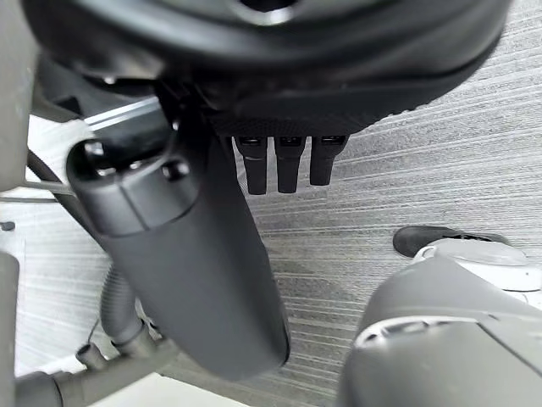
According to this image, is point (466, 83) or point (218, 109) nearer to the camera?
point (218, 109)

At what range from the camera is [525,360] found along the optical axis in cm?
9.1

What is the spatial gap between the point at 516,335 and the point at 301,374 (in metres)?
0.64

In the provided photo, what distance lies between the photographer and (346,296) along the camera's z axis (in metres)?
0.59

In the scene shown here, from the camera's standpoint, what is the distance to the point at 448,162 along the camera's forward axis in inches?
20.12

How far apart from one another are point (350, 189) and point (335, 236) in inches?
4.48

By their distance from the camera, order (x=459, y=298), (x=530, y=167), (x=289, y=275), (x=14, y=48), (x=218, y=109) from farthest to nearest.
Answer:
1. (x=289, y=275)
2. (x=530, y=167)
3. (x=14, y=48)
4. (x=459, y=298)
5. (x=218, y=109)

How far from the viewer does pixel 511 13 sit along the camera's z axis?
481mm

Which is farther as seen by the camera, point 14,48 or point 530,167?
point 530,167

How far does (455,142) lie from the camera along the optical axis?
0.51 meters

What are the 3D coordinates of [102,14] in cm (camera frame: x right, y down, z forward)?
(-2.7, -2.9, 3.9)

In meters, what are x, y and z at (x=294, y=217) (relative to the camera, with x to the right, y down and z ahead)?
(0.049, 0.030, 0.644)

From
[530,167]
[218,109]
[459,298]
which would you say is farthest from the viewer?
[530,167]

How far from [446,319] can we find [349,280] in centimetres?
49.2

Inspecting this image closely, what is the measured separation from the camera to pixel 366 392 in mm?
103

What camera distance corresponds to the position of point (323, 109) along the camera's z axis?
2.43 inches

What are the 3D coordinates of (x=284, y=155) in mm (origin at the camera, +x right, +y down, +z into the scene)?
(5, -27, 136)

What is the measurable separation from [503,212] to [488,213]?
0.079 feet

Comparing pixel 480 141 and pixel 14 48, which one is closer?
pixel 14 48

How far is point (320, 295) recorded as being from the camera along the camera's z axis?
2.006 feet

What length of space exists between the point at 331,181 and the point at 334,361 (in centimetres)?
42.6

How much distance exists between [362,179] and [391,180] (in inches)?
2.35

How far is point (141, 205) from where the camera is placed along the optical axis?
2.02 inches
